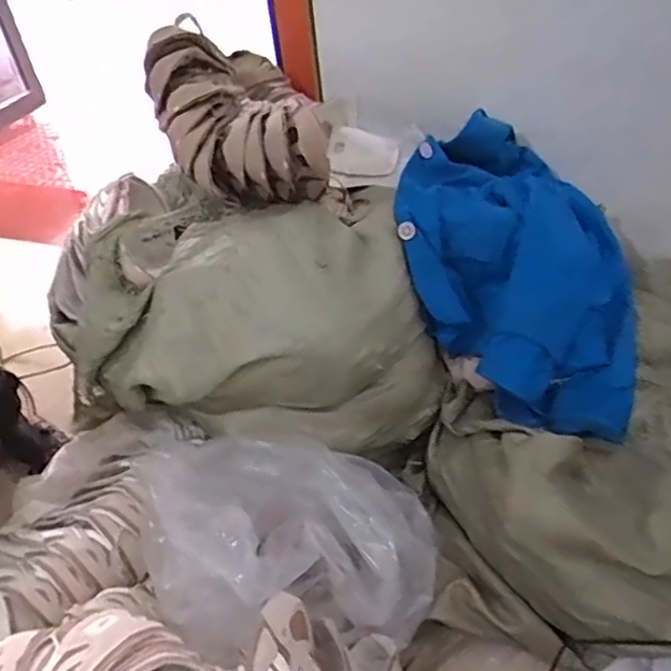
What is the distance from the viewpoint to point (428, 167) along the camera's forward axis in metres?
1.091

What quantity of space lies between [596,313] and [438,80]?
1.861ft

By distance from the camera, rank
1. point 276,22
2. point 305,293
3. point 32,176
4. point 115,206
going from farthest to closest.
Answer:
point 32,176
point 276,22
point 115,206
point 305,293

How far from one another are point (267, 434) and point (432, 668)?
1.425 feet

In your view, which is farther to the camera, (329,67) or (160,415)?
(329,67)

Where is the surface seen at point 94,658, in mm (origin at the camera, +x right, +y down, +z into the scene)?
(-237, 318, 621)

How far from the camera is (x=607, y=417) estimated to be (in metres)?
1.034

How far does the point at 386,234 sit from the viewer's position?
101.4 centimetres

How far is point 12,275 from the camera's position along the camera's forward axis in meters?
1.969

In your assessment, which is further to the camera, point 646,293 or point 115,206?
point 646,293

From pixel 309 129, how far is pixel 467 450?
1.847ft

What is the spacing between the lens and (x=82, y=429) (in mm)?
1268

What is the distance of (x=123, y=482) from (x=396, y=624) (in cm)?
49.3

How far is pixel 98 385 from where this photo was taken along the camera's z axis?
1.151 metres

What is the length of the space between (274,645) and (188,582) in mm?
203

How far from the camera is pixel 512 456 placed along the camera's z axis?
2.916 feet

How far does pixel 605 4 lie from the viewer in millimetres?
701

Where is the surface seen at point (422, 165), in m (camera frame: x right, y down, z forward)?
(0.148, -0.292, 1.082)

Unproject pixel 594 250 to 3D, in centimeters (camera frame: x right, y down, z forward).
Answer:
(45.6, -15.1, 111.4)

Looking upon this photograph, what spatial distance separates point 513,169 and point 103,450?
0.994m

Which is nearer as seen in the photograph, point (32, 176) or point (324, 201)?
point (324, 201)

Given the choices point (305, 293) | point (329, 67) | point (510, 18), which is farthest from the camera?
point (329, 67)

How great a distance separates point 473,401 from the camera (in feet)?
3.674
